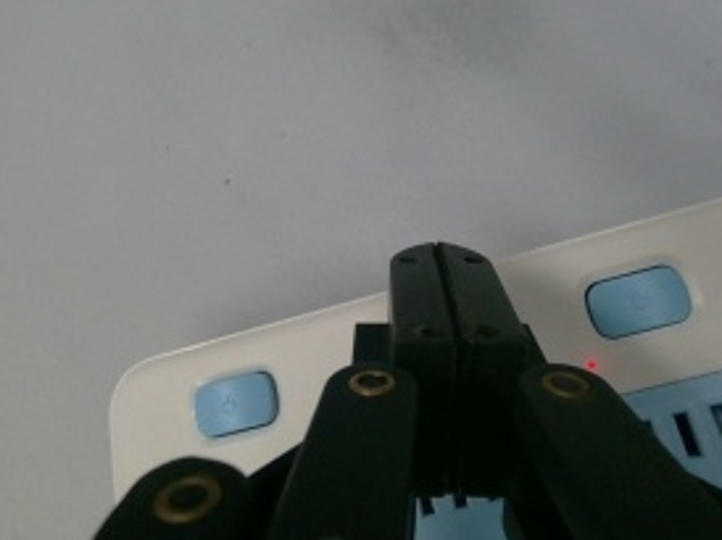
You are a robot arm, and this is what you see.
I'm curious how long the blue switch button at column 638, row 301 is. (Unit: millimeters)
18
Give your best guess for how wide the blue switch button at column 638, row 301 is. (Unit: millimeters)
10
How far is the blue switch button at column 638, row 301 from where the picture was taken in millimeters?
109
